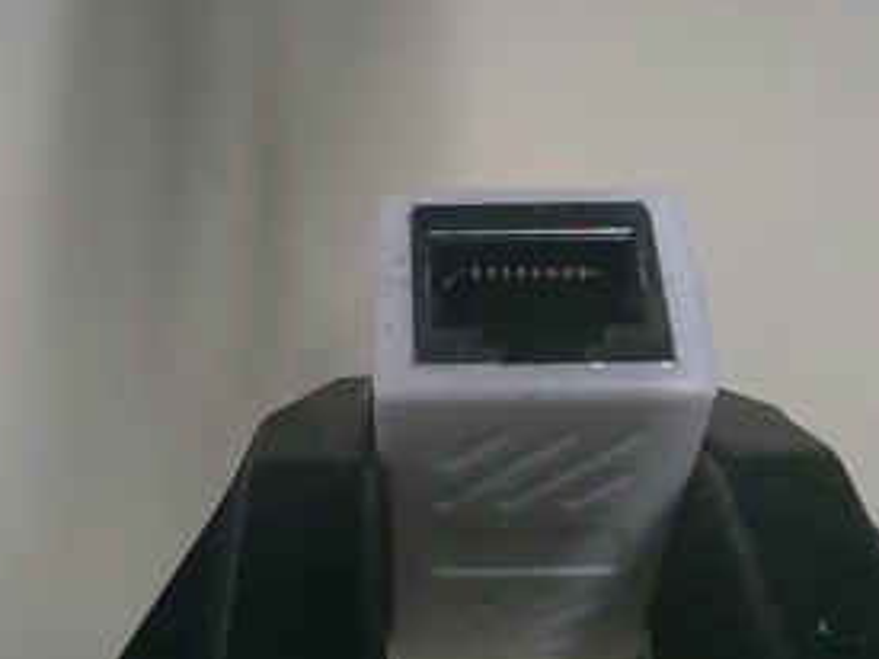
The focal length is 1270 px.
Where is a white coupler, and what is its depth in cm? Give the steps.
Pixel: (535, 446)
Edges: (375, 430), (704, 430)
Span in the image = 704 - 375 = 329 px
Actual span: about 2.0 cm
Depth = focal length * actual span / span in the image = 1270 * 2.0 / 329 = 7.7 cm
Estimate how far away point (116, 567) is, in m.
0.102
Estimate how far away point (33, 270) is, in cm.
11.9
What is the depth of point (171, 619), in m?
0.069
